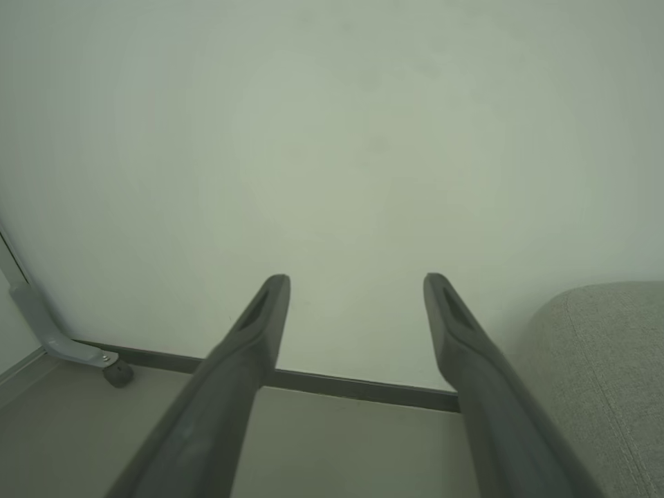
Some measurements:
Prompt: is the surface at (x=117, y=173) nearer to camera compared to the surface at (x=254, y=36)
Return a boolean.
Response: false

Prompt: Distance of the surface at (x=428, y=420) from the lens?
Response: 572mm

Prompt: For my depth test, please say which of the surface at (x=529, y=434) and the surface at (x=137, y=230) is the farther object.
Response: the surface at (x=137, y=230)

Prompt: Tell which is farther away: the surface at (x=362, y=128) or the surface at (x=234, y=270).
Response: the surface at (x=234, y=270)

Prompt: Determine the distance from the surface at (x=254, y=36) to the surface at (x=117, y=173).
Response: 331mm

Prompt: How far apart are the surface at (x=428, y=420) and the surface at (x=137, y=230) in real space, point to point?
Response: 612mm

